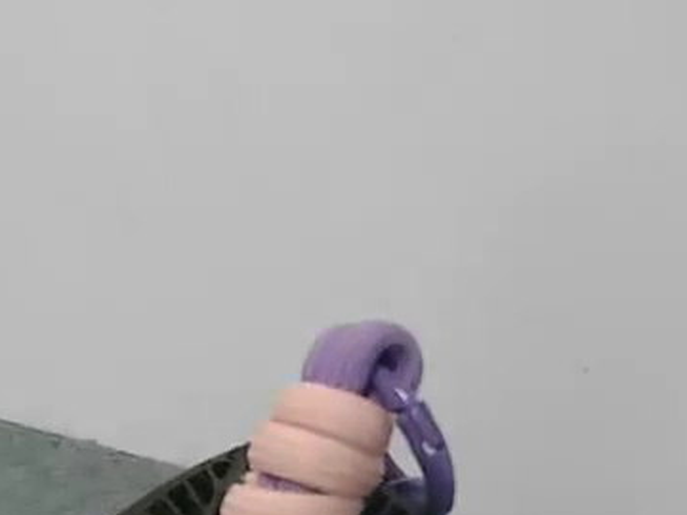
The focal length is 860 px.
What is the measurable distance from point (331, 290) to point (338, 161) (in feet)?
0.250

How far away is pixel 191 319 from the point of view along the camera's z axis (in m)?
0.514

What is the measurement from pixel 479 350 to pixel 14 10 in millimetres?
315

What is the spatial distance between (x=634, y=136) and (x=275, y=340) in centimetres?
22.7

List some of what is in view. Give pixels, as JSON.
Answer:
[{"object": "pink coil", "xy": [294, 508]}]

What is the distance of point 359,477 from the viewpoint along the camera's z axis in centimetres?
10.6

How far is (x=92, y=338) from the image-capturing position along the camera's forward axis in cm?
52.6

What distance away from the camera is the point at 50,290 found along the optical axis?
0.519 metres

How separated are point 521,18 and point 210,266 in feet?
0.707

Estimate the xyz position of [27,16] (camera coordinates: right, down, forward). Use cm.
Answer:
(-16.8, -12.8, 46.1)

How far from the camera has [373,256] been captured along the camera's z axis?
48.5cm

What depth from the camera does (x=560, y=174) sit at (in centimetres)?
45.6

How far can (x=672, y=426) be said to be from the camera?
0.497 meters

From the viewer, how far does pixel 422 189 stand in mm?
469

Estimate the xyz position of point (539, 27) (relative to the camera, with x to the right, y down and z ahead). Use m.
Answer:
(0.096, -0.113, 0.434)
